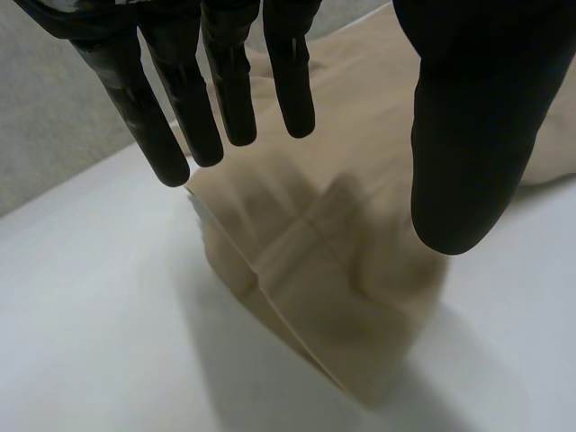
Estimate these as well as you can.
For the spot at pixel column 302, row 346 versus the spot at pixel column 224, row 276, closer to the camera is the spot at pixel column 302, row 346.
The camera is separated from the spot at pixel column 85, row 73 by 0.546m.
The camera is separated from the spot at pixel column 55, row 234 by 0.390m.
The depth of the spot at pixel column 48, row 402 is 0.183m.
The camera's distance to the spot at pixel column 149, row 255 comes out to 0.265m.
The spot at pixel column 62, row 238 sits 0.370m from the camera.
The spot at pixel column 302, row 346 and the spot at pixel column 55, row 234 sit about 0.362m from each other.
